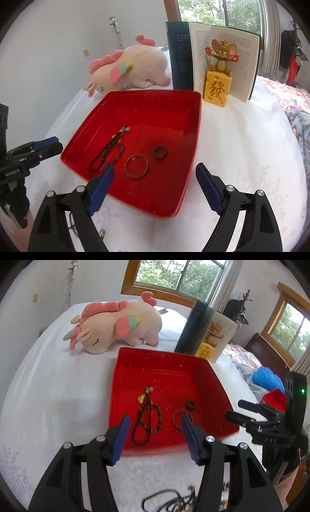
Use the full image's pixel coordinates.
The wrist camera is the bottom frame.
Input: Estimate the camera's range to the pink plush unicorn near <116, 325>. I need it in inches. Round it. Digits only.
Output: 10
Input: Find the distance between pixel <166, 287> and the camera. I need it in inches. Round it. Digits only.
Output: 53
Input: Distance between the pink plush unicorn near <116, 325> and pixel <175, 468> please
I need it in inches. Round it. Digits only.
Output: 14
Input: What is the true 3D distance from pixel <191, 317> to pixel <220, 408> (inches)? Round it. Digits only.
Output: 10
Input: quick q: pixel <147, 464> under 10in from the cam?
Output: Yep
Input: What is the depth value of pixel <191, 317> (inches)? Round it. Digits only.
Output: 11
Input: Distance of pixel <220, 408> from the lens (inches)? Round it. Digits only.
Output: 10
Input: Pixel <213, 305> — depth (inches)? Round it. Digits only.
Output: 59
